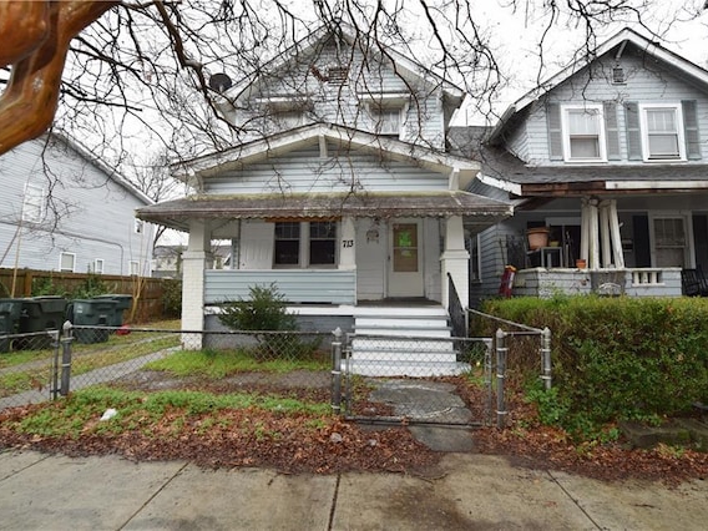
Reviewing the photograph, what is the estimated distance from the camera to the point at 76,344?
9.22 m

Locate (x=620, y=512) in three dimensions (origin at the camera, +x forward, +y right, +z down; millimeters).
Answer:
(2801, 1916, 1781)

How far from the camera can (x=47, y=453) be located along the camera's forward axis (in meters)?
3.66

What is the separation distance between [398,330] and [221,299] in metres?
3.89

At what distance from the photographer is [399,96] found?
10155mm

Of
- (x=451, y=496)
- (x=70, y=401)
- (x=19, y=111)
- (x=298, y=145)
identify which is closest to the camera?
(x=19, y=111)

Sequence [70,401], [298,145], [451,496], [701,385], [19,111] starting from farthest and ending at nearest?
[298,145]
[70,401]
[701,385]
[451,496]
[19,111]

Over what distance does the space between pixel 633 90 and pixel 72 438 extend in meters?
13.9

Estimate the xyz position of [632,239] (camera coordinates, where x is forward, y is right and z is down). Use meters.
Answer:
(10.42, 7.46, -0.69)

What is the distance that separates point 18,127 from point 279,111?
8529mm

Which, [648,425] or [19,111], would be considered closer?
[19,111]

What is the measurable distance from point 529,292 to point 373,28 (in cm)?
672

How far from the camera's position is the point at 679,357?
391cm

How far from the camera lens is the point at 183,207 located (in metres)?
8.11

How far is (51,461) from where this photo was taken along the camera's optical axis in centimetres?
350

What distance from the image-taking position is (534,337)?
210 inches

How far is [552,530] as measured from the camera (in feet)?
8.48

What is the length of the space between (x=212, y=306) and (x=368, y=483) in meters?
6.17

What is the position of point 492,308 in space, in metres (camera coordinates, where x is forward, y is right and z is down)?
(7.52, 2.69, 0.83)

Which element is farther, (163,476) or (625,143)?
(625,143)

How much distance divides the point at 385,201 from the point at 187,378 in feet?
16.5

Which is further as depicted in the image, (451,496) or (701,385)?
(701,385)

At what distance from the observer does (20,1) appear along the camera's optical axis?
4.58 feet
